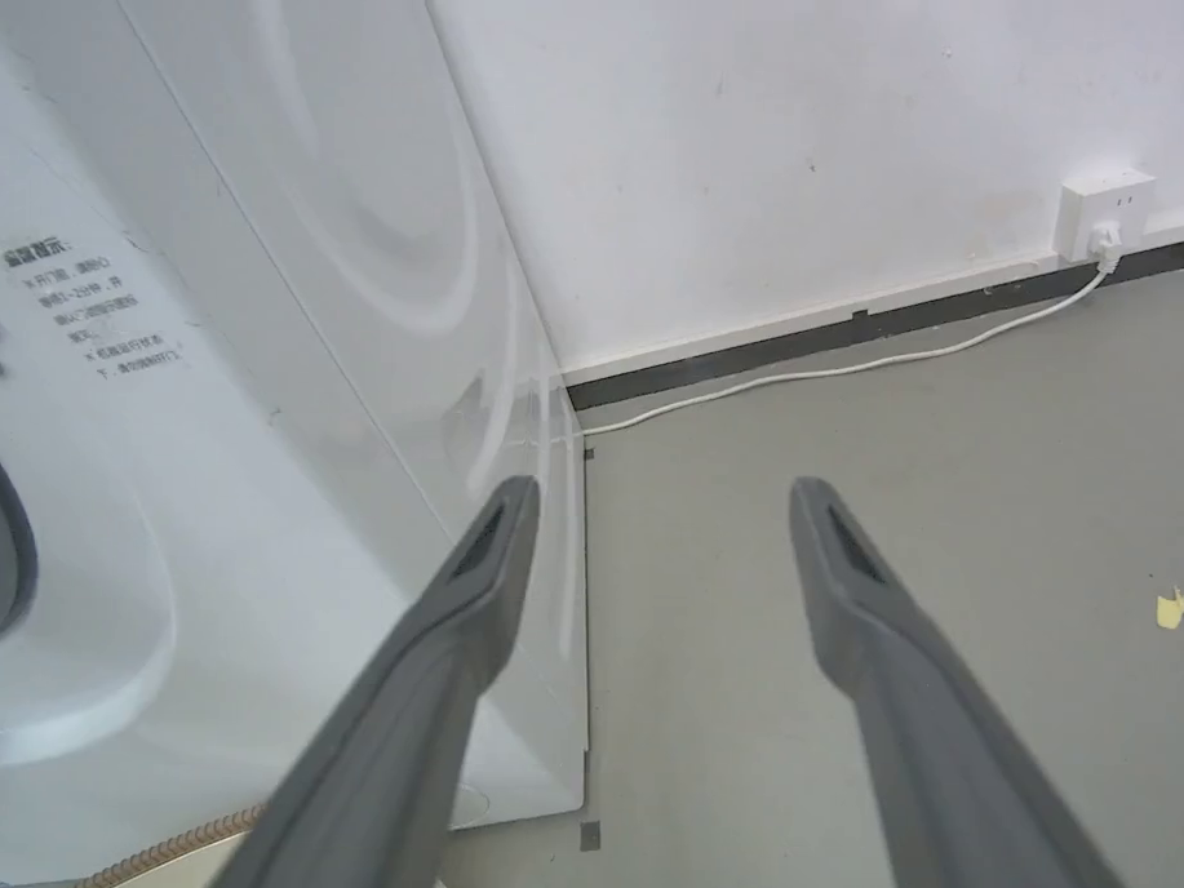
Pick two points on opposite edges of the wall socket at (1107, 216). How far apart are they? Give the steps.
Physical span ≈ 10.7 cm
Edge pixels: (1060, 210), (1146, 222)
Span in the image = √((1146 - 1060)² + (222 - 210)²) = 87 px
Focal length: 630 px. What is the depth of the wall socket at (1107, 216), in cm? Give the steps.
Depth = focal length · physical span / span in the image = 630 · 10.7 / 87 = 77.5 cm
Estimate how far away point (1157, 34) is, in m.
0.642
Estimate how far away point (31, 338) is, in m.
0.194
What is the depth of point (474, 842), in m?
0.499
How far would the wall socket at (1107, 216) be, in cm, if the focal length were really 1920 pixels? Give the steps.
Depth = focal length · physical span / span in the image = 1920 · 10.7 / 87 = 236.1 cm
